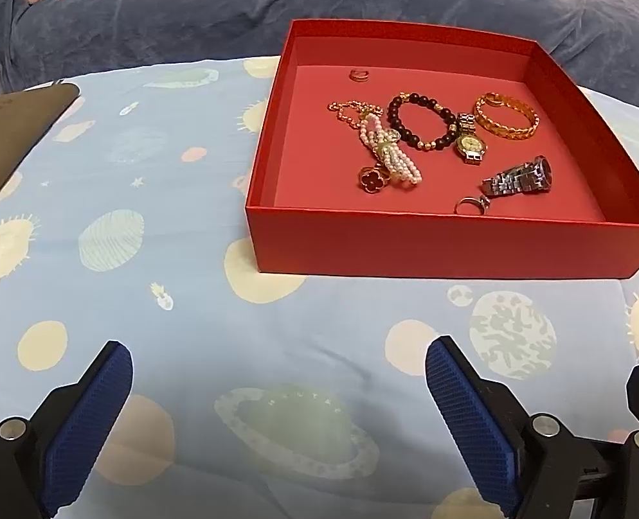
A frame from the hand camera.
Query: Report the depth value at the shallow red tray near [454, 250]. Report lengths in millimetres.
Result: 187 millimetres.
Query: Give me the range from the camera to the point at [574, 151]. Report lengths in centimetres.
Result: 26.7 centimetres.
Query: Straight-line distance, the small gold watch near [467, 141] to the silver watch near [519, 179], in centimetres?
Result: 4.8 centimetres.
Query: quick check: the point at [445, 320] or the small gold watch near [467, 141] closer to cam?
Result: The point at [445, 320].
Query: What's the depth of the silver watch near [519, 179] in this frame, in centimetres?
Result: 24.4 centimetres.
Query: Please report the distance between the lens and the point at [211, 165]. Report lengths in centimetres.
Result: 26.4 centimetres.
